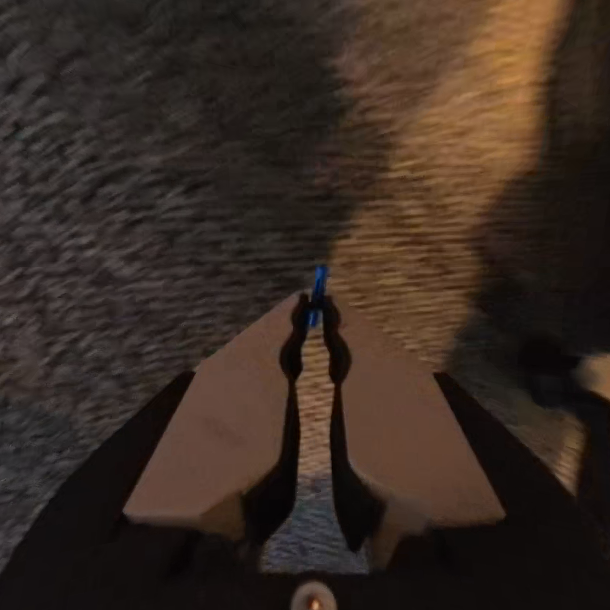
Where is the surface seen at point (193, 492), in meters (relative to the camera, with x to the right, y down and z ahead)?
(-0.019, 0.033, 0.066)

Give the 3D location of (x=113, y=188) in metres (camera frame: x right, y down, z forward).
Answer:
(-0.098, -0.059, 0.209)

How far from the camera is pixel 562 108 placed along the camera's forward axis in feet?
1.00

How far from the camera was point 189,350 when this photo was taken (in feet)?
0.80

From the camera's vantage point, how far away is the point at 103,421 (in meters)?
0.23

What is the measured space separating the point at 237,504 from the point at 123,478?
0.02 metres

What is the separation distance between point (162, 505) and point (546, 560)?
0.06m

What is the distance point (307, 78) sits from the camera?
9.17 inches

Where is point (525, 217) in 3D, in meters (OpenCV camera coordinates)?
(0.181, -0.070, 0.320)

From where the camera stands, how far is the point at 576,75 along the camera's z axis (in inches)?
11.70

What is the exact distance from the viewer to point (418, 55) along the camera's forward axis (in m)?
0.25

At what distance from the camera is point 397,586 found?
49 millimetres

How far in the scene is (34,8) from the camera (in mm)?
184

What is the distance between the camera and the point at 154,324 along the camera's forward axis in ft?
0.76

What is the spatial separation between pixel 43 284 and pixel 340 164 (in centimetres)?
18.1

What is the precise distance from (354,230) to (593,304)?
0.20 metres
